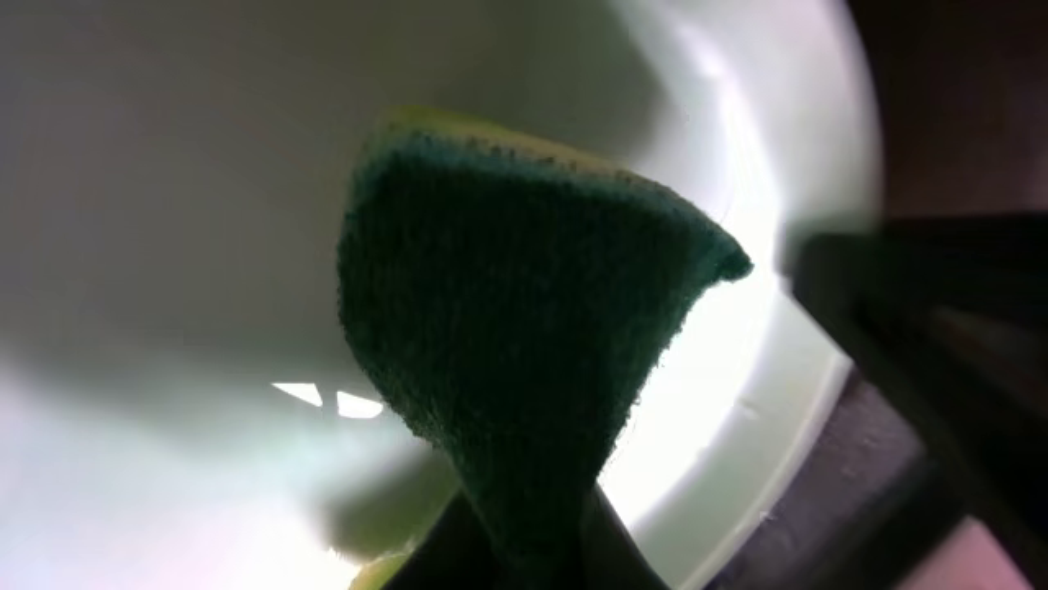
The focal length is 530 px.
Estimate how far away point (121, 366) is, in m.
0.080
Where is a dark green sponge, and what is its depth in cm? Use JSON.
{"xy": [524, 312], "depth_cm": 6.5}
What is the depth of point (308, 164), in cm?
7.6
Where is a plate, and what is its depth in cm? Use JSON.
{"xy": [148, 181], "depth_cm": 7.0}
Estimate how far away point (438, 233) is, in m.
0.065
